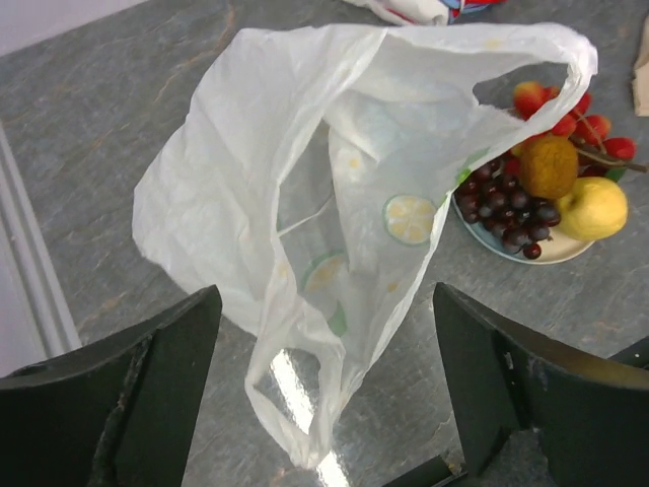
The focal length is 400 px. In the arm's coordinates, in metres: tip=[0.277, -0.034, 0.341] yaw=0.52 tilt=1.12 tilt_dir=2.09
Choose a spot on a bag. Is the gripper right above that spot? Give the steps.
Bag: pixel (298, 192)
Where the gripper would land: (329, 328)
Gap right in the picture ≈ -0.037 m
Gap up in the picture ≈ 0.166 m
Picture right, in the arm's axes = (cos(yaw), sin(yaw)) = (cos(0.52), sin(0.52)) = (0.868, 0.497)
Picture up, in the arm's axes = (-sin(yaw), cos(yaw)) = (-0.497, 0.868)
Move = gap right × picture right + gap up × picture up = -0.037 × (0.868, 0.497) + 0.166 × (-0.497, 0.868) = (-0.115, 0.126) m
Goal = tip + move = (0.277, -0.034) + (-0.115, 0.126) = (0.162, 0.092) m
Distance to move = √((-0.115)² + 0.126²) = 0.171 m
Lined up (within 0.02 m)? 0.171 ≥ 0.02, so no
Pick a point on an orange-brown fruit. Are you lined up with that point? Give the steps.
Orange-brown fruit: pixel (549, 159)
Where the gripper would land: (329, 328)
Gap right in the picture ≈ 0.227 m
Gap up in the picture ≈ 0.163 m
Picture right, in the arm's axes = (cos(yaw), sin(yaw)) = (cos(0.52), sin(0.52)) = (0.868, 0.497)
Picture up, in the arm's axes = (-sin(yaw), cos(yaw)) = (-0.497, 0.868)
Move = gap right × picture right + gap up × picture up = 0.227 × (0.868, 0.497) + 0.163 × (-0.497, 0.868) = (0.116, 0.254) m
Goal = tip + move = (0.277, -0.034) + (0.116, 0.254) = (0.393, 0.220) m
Distance to move = √(0.116² + 0.254²) = 0.279 m
Lined up (within 0.02 m)? 0.279 ≥ 0.02, so no
